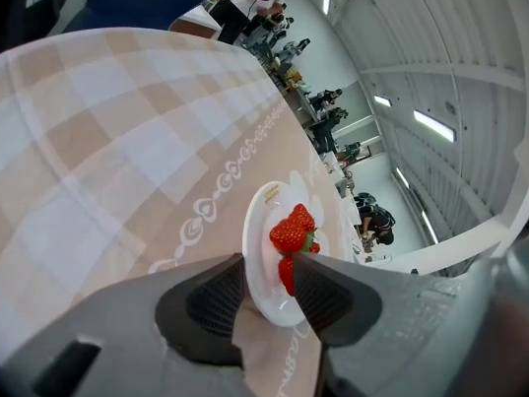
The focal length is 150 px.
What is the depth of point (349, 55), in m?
3.629
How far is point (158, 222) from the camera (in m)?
0.076
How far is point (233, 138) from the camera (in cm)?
16.0
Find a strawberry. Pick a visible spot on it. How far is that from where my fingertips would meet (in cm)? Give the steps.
Where the fingertips would meet: at (280, 250), depth ≈ 11.0 cm
Strawberry: at (299, 214), depth ≈ 15.2 cm
Ahead = object depth - fingertip depth = 15.2 - 11.0 = 4.2 cm
Right of the fingertips ≈ 2.3 cm
Down from the fingertips ≈ -2.0 cm
Straight-line distance = √(ahead² + right² + down²) = √(4.2² + 2.3² + (-2.0)²) = 5.2 cm
